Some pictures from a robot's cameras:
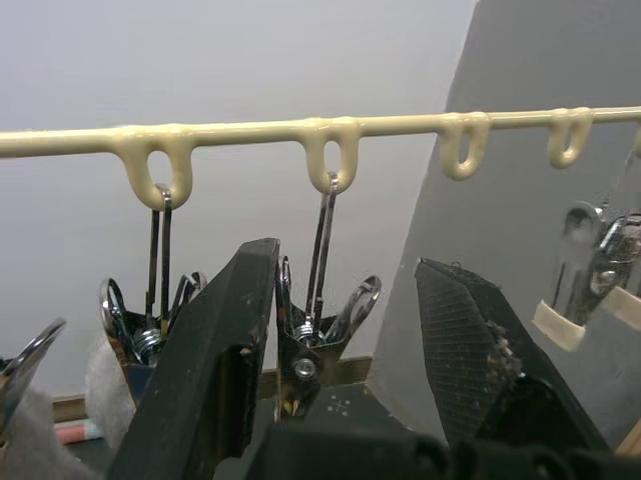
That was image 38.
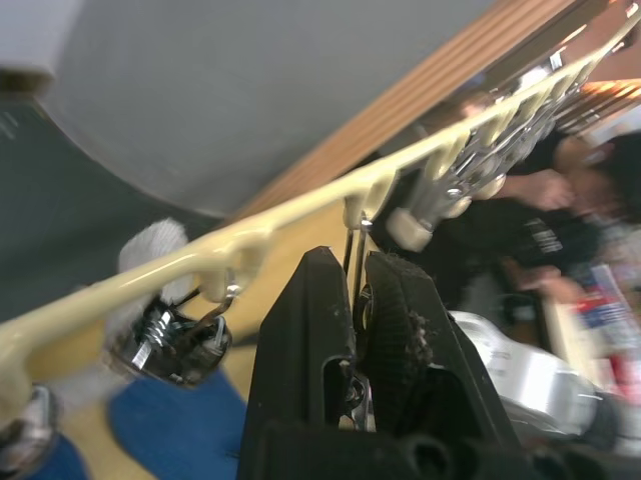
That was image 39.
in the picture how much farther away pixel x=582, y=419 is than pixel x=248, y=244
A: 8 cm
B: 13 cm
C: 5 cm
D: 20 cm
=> D
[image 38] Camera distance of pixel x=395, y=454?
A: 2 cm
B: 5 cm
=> B
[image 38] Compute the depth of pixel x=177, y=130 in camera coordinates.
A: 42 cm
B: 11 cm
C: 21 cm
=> B
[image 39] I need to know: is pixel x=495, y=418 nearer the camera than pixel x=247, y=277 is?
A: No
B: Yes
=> B
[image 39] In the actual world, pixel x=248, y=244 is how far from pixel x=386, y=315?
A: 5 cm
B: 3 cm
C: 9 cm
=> B
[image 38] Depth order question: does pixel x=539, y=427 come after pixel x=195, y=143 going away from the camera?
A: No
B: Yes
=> A
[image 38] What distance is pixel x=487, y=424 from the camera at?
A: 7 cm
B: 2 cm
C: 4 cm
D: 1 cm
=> A
